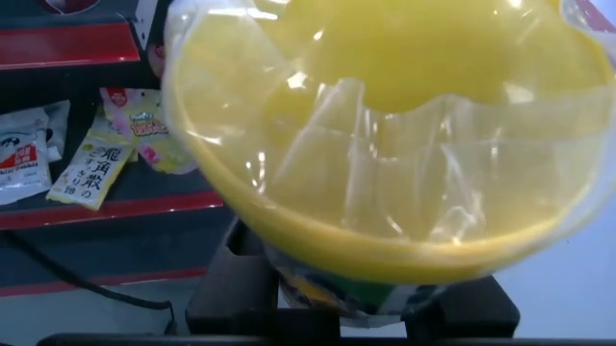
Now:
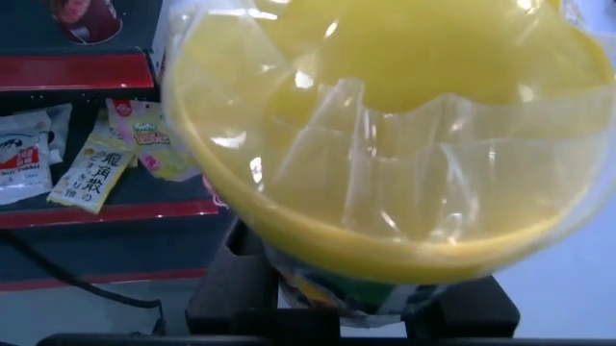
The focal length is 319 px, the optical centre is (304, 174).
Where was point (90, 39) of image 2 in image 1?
[68, 9]
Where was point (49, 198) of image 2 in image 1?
[48, 196]
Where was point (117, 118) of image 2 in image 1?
[113, 109]
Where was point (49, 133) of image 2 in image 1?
[47, 130]
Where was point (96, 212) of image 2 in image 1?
[97, 209]
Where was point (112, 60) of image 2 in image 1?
[92, 30]
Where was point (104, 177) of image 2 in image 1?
[104, 172]
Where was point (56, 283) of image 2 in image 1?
[64, 286]
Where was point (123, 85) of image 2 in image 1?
[107, 59]
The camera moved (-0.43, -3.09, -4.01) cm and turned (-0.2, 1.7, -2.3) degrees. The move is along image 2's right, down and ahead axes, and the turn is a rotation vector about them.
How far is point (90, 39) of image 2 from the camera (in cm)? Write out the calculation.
Match in image 1: (68, 9)
Lens distortion: small
With the camera's turn undone = (68, 9) rotated by (0.2, -1.7, 2.3) degrees = (60, -6)
Disparity in y = -6 − 39 = -45 px
Pixels from centre = -6 − 174 = -180 px
Depth = (focal length × move down − pixels from centre × move ahead) ÷ disparity = (319 × (-3.09) − (-180) × (-4.01)) ÷ (-45) = (-985.71 − 721.8) ÷ (-45) = -1707.51 ÷ (-45) = 37.9 cm
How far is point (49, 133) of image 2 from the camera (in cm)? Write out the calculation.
Match in image 1: (47, 130)
Lens distortion: small
With the camera's turn undone = (47, 130) rotated by (0.2, -1.7, 2.3) degrees = (33, 117)
Disparity in x = 33 − 49 = -16 px
Pixels from centre = 33 − 304 = -271 px
Depth = (focal length × move right − pixels from centre × move ahead) ÷ disparity = (319 × (-0.43) − (-271) × (-4.01)) ÷ (-16) = (-137.17 − 1086.71) ÷ (-16) = -1223.88 ÷ (-16) = 76.5 cm
